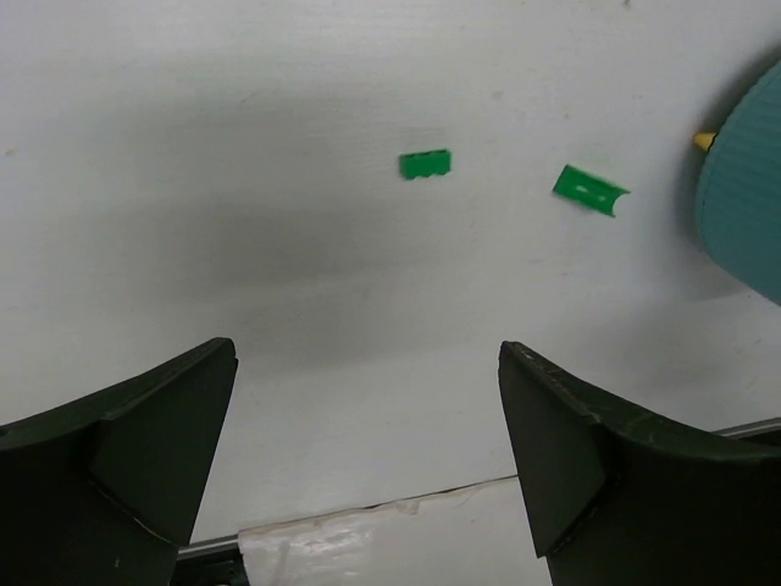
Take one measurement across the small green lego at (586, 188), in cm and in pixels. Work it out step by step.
True span ≈ 3.3 cm
Opposite edges: (559, 177), (614, 201)
Span in the image = √((614 − 559)² + (201 − 177)²) = 60 px
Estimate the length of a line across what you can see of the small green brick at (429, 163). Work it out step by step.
True span ≈ 2.5 cm
Opposite edges: (399, 168), (450, 161)
Span in the image = √((450 − 399)² + (168 − 161)²) = 51 px
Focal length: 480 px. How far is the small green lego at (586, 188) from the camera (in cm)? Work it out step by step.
Distance = focal length × true span ÷ span in the image = 480 × 3.3 ÷ 60 = 26.4 cm
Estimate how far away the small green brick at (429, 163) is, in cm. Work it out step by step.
Distance = focal length × true span ÷ span in the image = 480 × 2.5 ÷ 51 = 23.5 cm
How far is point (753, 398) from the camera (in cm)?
42.5
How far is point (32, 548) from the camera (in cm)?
6.8
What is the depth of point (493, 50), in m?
0.217
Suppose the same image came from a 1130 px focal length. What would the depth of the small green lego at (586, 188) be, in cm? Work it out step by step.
Distance = focal length × true span ÷ span in the image = 1130 × 3.3 ÷ 60 = 62.1 cm
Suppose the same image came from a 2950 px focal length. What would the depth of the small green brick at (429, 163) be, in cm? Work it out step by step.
Distance = focal length × true span ÷ span in the image = 2950 × 2.5 ÷ 51 = 144.6 cm
